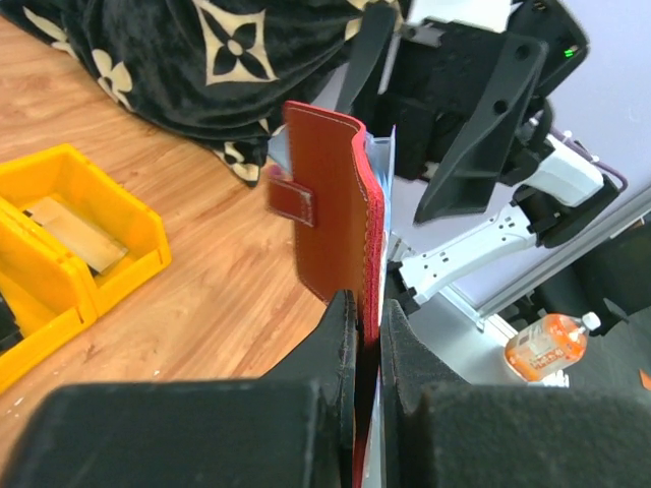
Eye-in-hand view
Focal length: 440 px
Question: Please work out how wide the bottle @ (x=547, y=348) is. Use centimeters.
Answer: Approximately 10.7 cm.

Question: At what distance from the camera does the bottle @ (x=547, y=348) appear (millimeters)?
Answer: Approximately 884 mm.

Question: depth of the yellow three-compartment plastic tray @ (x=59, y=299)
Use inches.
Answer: Approximately 17.9 in.

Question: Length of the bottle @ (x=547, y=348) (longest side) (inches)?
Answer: Approximately 8.0 in.

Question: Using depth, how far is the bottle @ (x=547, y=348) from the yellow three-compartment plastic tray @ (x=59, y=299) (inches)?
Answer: Approximately 32.2 in.

